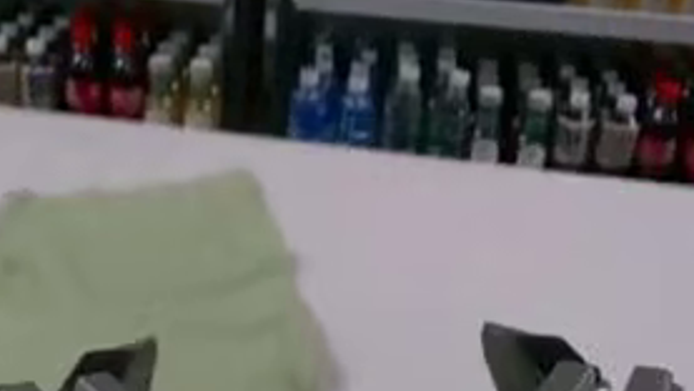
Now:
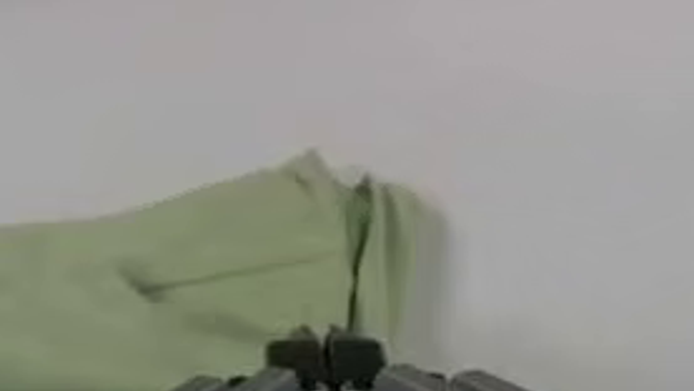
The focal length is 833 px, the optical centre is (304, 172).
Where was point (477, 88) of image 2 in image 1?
[450, 318]
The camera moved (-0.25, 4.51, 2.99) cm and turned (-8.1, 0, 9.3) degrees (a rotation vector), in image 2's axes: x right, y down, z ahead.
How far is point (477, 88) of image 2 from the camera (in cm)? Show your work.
In image 1: (450, 318)
Lens distortion: small
With the camera's turn undone = (450, 318) rotated by (8.1, 0, -9.3) degrees = (460, 174)
Shift in y = 174 - 88 = 86 px
Pixels from centre = 174 - 172 = 2 px
Depth = (focal length · move down - pixels from centre · move ahead) / shift = (833 · 4.51 - 2 · 2.99) / 86 = (3756.83 - 5.98) / 86 = 3750.85 / 86 = 43.6 cm
